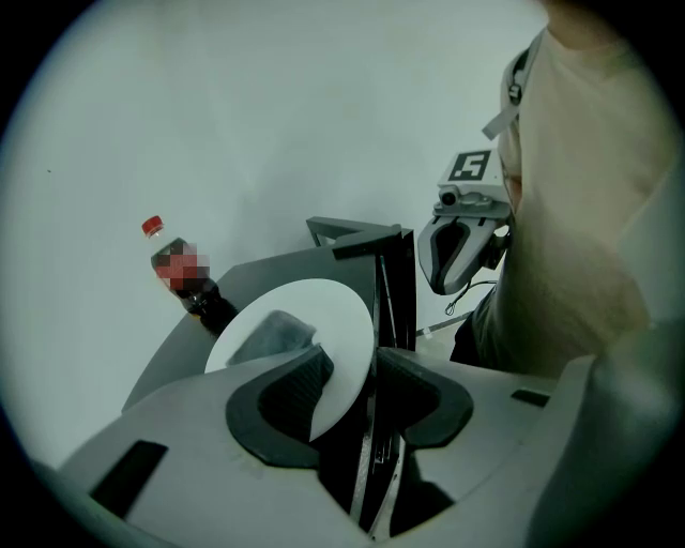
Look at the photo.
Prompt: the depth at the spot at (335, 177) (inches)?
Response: 19.0 in

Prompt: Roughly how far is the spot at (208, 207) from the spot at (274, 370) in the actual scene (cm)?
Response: 61.4 cm

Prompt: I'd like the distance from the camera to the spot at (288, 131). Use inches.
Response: 15.2 in

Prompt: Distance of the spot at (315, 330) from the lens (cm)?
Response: 11.6 cm

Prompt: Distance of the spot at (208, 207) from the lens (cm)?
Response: 42.0 cm

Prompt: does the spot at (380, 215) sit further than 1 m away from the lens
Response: no

